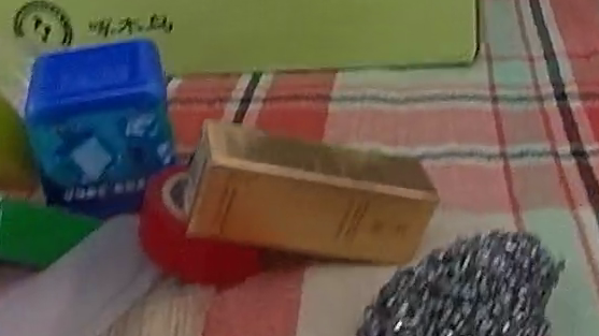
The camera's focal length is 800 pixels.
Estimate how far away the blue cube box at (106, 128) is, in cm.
30.0
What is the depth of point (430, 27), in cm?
38.5
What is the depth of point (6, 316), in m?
0.253
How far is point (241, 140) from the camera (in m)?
0.257
